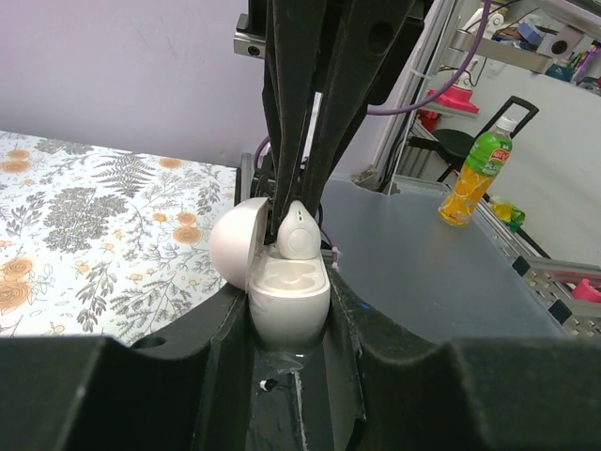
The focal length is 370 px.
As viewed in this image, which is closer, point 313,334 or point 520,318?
point 313,334

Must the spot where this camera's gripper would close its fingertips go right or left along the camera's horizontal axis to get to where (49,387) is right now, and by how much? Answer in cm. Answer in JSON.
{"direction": "left", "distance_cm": 2.0}

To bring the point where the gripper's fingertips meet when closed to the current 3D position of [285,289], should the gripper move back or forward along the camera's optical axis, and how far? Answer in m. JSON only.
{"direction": "back", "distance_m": 0.048}

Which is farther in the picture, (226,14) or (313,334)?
(226,14)

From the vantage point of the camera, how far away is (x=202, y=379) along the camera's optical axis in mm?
54

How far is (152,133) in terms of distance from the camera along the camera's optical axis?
71.8 cm

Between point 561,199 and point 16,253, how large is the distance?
263.8cm

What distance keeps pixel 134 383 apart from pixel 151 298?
0.42 meters

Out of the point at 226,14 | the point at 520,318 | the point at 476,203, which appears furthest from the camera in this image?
the point at 476,203

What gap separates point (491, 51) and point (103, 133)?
74.1 cm

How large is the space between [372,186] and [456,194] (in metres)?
0.17

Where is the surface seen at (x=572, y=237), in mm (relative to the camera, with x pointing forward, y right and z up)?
(2104, 1615, -48)

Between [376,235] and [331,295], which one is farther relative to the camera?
[376,235]

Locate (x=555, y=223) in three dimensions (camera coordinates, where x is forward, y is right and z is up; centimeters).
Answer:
(221.4, 159.5, 3.5)

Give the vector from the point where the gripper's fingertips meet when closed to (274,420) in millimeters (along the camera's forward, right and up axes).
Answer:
(197, -16, -163)

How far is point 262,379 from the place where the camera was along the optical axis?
0.38 m

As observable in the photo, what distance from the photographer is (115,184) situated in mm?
594

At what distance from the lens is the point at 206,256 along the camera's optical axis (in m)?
0.51

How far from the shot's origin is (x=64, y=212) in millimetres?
510

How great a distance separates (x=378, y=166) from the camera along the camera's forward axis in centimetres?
79.0

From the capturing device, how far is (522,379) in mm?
32

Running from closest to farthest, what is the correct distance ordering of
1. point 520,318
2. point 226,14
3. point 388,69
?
point 388,69, point 520,318, point 226,14

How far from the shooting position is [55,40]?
23.90 inches

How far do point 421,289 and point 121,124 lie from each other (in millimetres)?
615

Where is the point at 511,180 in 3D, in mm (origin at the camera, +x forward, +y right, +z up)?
(2553, 1526, 336)

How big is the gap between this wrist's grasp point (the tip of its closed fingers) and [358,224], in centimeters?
53.6

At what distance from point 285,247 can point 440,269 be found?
1.806 feet
